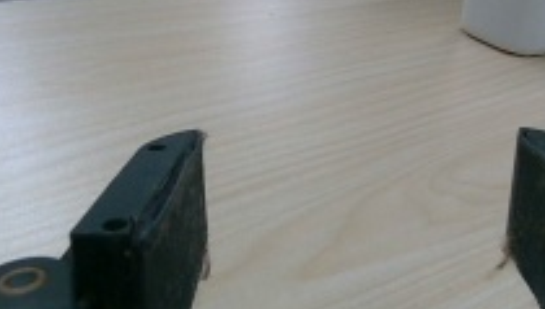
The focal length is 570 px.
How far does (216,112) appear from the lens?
0.923 feet

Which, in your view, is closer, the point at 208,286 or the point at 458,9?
the point at 208,286

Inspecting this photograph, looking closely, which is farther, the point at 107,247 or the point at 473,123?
the point at 473,123

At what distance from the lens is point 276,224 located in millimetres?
210

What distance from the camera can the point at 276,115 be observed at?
0.282m

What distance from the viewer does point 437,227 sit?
0.691 ft

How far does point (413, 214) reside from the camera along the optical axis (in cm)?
21.8

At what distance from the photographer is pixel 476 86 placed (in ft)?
1.047

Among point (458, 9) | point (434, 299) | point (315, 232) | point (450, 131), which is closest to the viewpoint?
point (434, 299)

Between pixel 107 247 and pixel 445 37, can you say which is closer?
pixel 107 247

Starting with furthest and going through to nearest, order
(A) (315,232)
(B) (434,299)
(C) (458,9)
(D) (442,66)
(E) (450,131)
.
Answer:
(C) (458,9)
(D) (442,66)
(E) (450,131)
(A) (315,232)
(B) (434,299)

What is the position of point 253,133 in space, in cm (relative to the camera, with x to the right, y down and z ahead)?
(-0.8, -1.0, 26.5)

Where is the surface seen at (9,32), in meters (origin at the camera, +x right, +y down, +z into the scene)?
(-0.164, -0.077, 0.362)

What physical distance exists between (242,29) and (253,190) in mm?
185

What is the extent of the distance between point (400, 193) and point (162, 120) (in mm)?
118

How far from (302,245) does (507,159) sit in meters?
0.114

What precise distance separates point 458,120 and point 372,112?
1.74 inches

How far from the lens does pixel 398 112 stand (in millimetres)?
288

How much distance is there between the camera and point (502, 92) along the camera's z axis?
1.029 ft

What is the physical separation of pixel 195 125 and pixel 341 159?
72 mm

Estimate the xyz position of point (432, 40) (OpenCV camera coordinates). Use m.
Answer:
(0.112, -0.080, 0.383)

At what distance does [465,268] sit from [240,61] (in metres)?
0.193

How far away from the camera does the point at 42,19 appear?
0.382 metres
